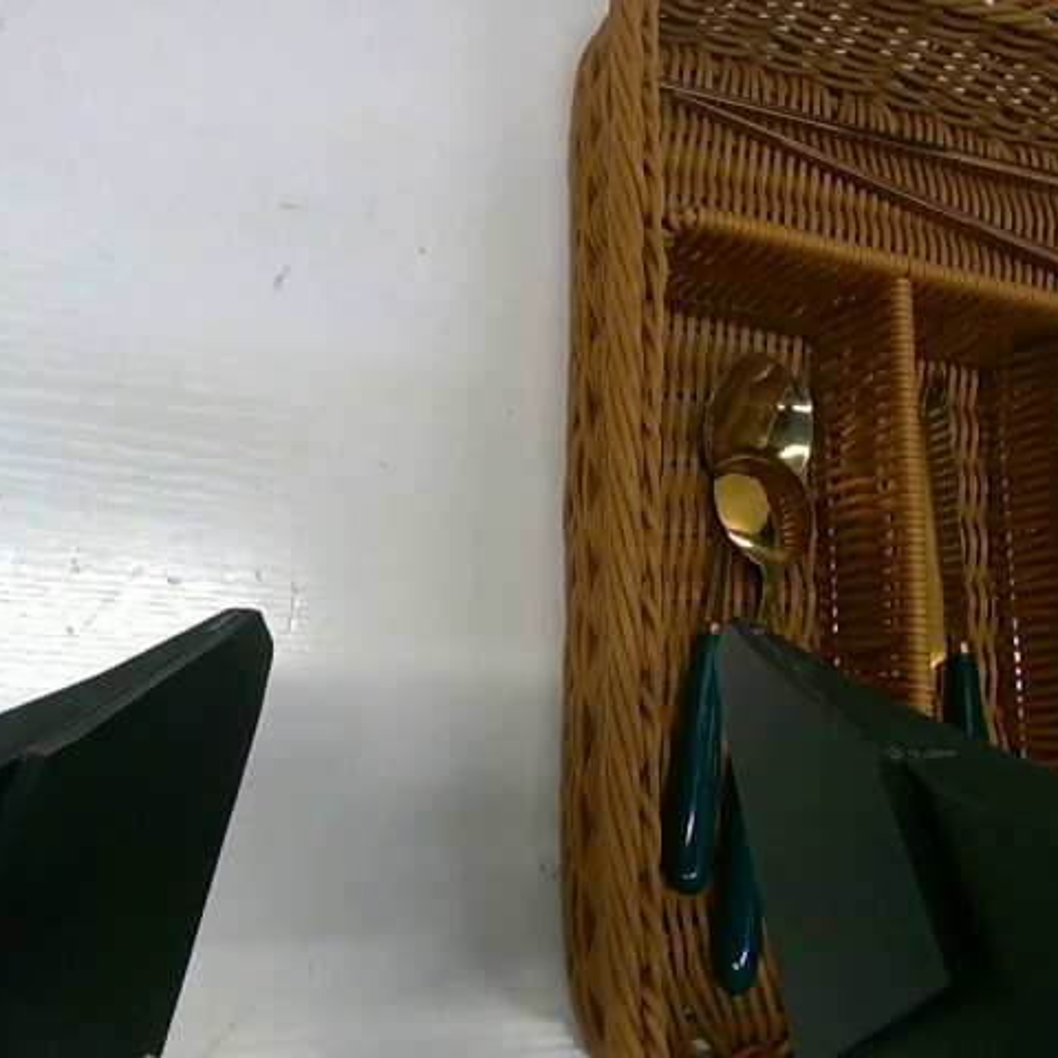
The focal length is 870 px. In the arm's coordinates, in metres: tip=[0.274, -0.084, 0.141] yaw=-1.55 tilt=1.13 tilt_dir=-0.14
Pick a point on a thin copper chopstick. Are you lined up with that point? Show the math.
Thin copper chopstick: at (968, 159)
Going straight down, the gripper lands at: (361, 677)
Error right in the image ≈ 0.245 m
Error up in the image ≈ 0.226 m
Image right, in the arm's axes = (cos(yaw), sin(yaw)) = (cos(-1.55), sin(-1.55)) = (0.021, -1.000)
Image up, in the arm's axes = (-sin(yaw), cos(yaw)) = (1.000, 0.021)
Move = error right × image right + error up × image up = 0.245 × (0.021, -1.000) + 0.226 × (1.000, 0.021) = (0.231, -0.240) m
New position = tip + move = (0.274, -0.084) + (0.231, -0.240) = (0.505, -0.324) m
Distance to move = √(0.231² + (-0.240)²) = 0.333 m
Lined up (within 0.02 m)? 0.333 ≥ 0.02, so no
